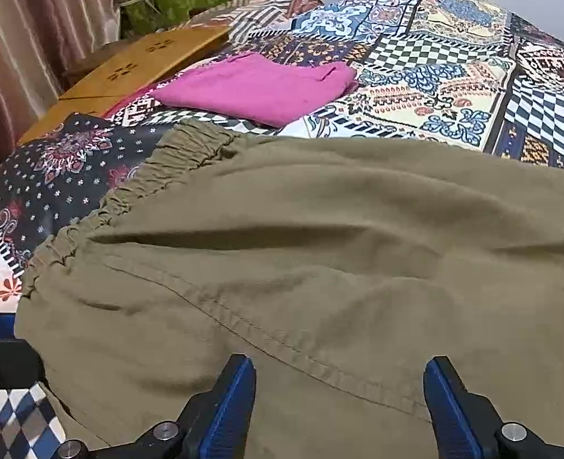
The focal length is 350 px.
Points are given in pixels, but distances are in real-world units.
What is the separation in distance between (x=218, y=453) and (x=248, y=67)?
479 millimetres

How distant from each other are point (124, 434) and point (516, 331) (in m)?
0.167

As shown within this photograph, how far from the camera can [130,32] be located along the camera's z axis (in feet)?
4.754

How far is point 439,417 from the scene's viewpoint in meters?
0.081

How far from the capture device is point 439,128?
0.849 feet

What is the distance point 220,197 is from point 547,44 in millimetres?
577

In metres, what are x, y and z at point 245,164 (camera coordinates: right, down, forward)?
(-0.021, -0.037, 0.195)

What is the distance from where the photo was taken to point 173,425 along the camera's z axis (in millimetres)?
72

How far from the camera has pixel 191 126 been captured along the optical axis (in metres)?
0.241

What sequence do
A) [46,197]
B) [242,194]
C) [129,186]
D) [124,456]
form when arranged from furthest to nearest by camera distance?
1. [46,197]
2. [129,186]
3. [242,194]
4. [124,456]

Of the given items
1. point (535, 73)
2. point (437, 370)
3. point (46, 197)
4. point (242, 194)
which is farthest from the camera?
point (535, 73)

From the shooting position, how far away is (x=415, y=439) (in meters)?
0.094

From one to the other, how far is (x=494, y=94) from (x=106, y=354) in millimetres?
370

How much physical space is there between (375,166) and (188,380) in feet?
0.474

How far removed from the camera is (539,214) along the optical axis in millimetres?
159

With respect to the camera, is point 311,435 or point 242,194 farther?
point 242,194

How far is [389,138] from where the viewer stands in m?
0.201

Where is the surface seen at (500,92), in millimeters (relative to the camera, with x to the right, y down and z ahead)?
(207, -146, 277)

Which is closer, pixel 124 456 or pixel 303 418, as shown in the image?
pixel 124 456

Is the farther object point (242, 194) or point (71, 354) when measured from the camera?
point (242, 194)

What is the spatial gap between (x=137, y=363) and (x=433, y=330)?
0.389 feet

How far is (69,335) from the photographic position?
0.133m

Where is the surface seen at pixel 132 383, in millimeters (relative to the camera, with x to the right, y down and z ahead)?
(-61, 57, 117)
